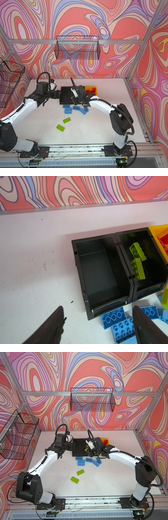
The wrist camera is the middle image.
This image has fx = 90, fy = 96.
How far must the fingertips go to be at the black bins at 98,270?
0.206 m
